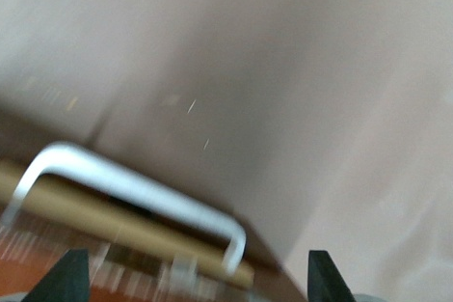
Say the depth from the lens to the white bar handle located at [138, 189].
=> Looking through the camera, the white bar handle located at [138, 189] is about 27.2 centimeters away.
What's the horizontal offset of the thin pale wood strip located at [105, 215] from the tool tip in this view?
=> Measured sideways from the fingers, the position of the thin pale wood strip located at [105, 215] is 6.6 centimeters to the left.
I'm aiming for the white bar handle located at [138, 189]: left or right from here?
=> With respect to the fingers, the white bar handle located at [138, 189] is located on the left.
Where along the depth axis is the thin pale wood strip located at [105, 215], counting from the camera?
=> From where the picture was taken, the thin pale wood strip located at [105, 215] is about 24.2 centimeters away.
